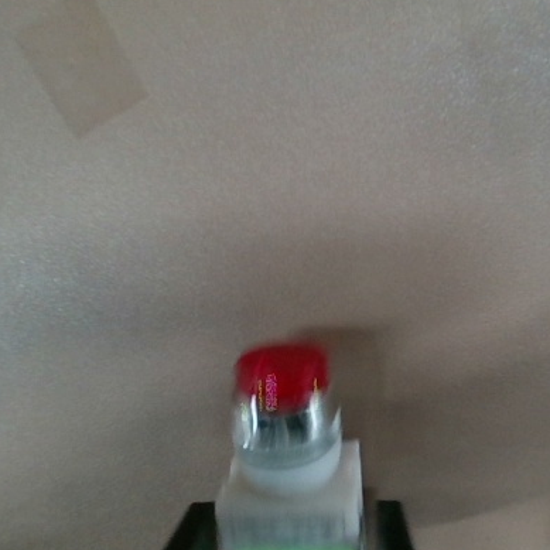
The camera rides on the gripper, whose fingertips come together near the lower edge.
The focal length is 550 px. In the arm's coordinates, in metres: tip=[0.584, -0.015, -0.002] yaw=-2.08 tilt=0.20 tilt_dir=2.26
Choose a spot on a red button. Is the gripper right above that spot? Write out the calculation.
Red button: at (287, 475)
Spot straight below the gripper: (296, 531)
Error right in the image ≈ 0.001 m
Error up in the image ≈ 0.029 m
Image right, in the arm's axes = (cos(yaw), sin(yaw)) = (cos(-2.08), sin(-2.08)) = (-0.487, -0.873)
Image up, in the arm's axes = (-sin(yaw), cos(yaw)) = (0.873, -0.487)
Move = error right × image right + error up × image up = 0.001 × (-0.487, -0.873) + 0.029 × (0.873, -0.487) = (0.025, -0.015) m
Target = tip + move = (0.584, -0.015) + (0.025, -0.015) = (0.609, -0.030) m
Distance to move = √(0.025² + (-0.015)²) = 0.029 m
Lined up (within 0.02 m)? 0.029 ≥ 0.02, so no
